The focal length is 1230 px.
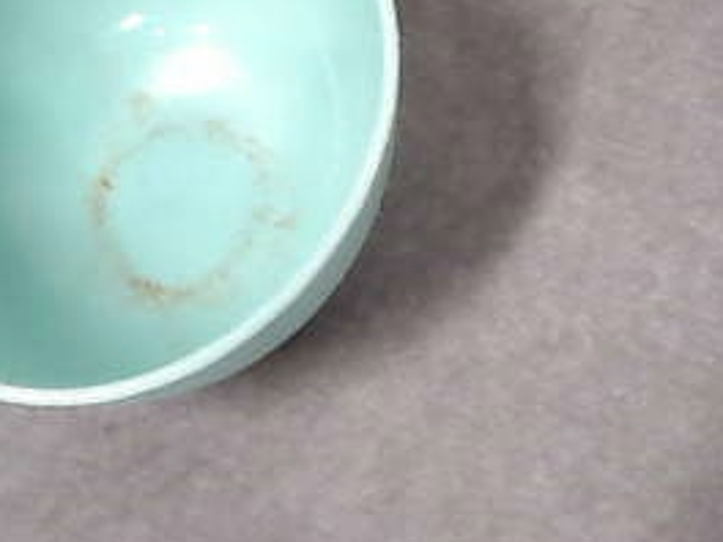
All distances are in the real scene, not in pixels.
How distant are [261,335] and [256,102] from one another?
0.086 m

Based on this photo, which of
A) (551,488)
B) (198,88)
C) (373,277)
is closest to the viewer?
(551,488)

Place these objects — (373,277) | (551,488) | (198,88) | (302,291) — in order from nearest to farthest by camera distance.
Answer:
(302,291) → (551,488) → (373,277) → (198,88)

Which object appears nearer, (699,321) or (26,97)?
(699,321)

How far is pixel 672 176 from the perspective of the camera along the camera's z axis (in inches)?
10.38

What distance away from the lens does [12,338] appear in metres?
0.251

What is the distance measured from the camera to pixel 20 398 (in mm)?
219

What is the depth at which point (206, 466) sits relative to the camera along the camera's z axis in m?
0.264

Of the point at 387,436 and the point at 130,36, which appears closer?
the point at 387,436

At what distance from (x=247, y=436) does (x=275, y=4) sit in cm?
9.7

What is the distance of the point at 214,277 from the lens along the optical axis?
0.276 metres

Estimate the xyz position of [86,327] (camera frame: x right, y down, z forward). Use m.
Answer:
(-0.060, 0.012, 0.267)

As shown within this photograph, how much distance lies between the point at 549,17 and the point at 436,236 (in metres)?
0.054

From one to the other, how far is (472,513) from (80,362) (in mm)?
85

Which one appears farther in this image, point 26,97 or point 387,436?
point 26,97

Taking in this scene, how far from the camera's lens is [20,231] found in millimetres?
279

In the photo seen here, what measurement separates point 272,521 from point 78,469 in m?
0.047

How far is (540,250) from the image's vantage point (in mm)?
264

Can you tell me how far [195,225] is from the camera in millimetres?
281

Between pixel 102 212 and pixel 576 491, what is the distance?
0.408 ft

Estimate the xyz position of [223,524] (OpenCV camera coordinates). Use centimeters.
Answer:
(-2.9, 5.4, 25.9)

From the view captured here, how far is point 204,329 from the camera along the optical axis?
10.67 inches

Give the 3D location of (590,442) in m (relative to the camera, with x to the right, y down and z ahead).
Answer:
(0.044, 0.034, 0.250)
